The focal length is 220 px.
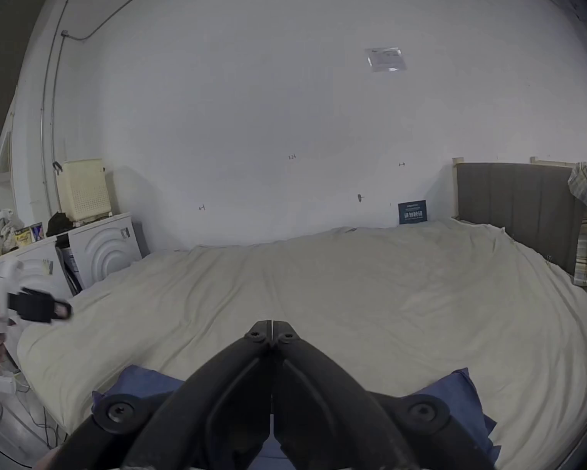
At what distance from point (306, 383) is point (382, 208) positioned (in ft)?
4.037

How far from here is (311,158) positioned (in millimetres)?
1157

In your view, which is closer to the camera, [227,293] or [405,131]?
[227,293]

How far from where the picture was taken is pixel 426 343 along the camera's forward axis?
1.155 ft

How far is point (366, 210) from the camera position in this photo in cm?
118.9

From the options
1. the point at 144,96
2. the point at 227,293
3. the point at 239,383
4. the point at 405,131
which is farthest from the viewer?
the point at 144,96

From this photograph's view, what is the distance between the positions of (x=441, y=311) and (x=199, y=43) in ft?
6.079

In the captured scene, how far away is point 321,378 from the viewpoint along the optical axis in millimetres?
64

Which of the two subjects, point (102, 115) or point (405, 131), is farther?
point (102, 115)

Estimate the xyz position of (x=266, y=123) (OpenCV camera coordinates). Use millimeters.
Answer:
(-144, -632, 1133)

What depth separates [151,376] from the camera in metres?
0.333

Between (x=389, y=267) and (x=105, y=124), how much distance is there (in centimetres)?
229.6

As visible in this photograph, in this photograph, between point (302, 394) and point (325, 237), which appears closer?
point (302, 394)

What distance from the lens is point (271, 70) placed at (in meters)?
1.036

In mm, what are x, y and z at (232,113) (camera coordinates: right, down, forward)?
(-350, -725, 1137)

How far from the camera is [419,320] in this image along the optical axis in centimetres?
41.8

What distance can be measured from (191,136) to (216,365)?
146.3 cm

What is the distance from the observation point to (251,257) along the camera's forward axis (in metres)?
0.993

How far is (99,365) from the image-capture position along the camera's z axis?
13.09 inches

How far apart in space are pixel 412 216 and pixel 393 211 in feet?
0.399

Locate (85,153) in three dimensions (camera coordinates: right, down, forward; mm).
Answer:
(-2015, -794, 1363)

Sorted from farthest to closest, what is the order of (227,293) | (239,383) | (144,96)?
(144,96), (227,293), (239,383)

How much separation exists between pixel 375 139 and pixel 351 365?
1.102 meters
